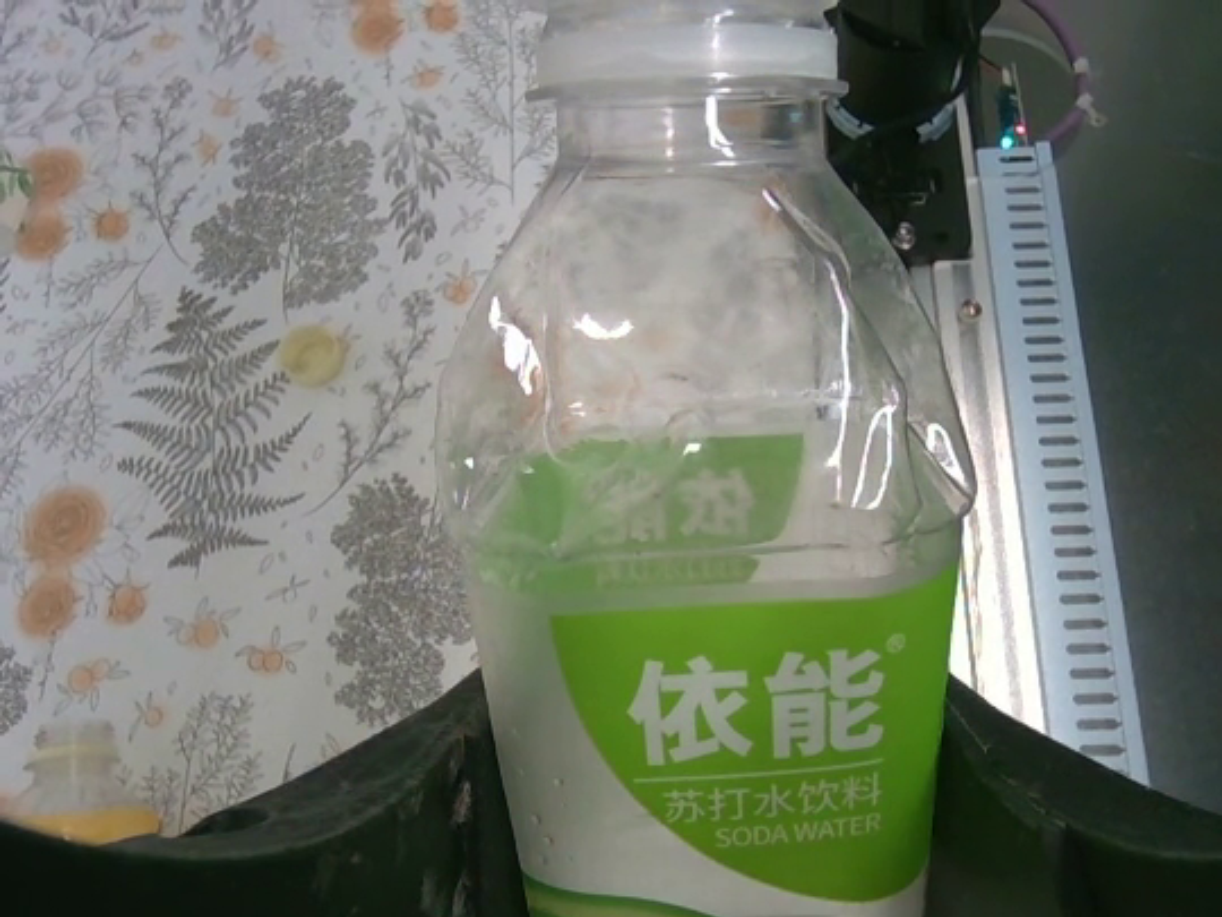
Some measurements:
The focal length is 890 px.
Is the breadth of the green label located at (x=772, y=730) smaller than 2 cm? (yes/no) -> no
From the camera, how far is the green label located at (x=772, y=730)? Use centimetres. Number only. -> 9.0
Compute the depth of the bottle located at (x=707, y=465) in camera coordinates. Use centimetres. Number only. -> 8.2
